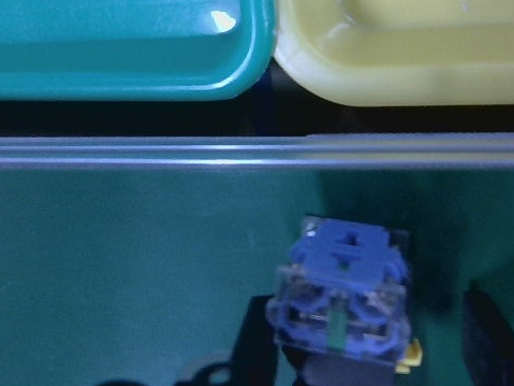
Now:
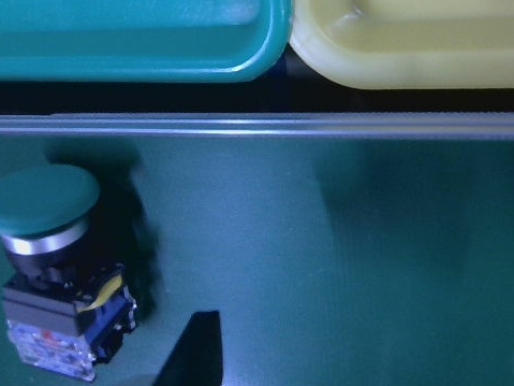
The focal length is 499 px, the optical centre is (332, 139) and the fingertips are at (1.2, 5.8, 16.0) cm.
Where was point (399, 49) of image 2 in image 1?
[396, 62]
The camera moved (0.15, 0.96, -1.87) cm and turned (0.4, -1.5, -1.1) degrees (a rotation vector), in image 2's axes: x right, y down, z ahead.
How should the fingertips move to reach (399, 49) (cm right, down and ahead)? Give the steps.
Match in image 1: (396, 62)
Lens distortion: small
Without the rotation = (396, 62) rotated by (-0.4, 1.5, 1.1) degrees = (411, 67)
Parallax in y = 67 − 49 = 18 px
Pixels from centre = 67 − 139 = -72 px
Depth = (focal length × move down − pixels from centre × move ahead) ÷ parallax = (499 × 0.96 − (-72) × (-1.87)) ÷ 18 = (479.04 − 134.64) ÷ 18 = 344.4 ÷ 18 = 19.1 cm
Right of the camera = (x − centre x) × depth ÷ focal length = (399 − 332) × 19.1 ÷ 499 = 2.6 cm
Down from the camera = (y − centre y) × depth ÷ focal length = (49 − 139) × 19.1 ÷ 499 = -3.4 cm
From the fingertips = (right, down, depth) − fingertips = (2.6, -3.4, 19.1) − (1.2, 5.8, 16.0) = (1.4, -9.2, 3.1) cm
Would the fingertips close on that exact spot? no
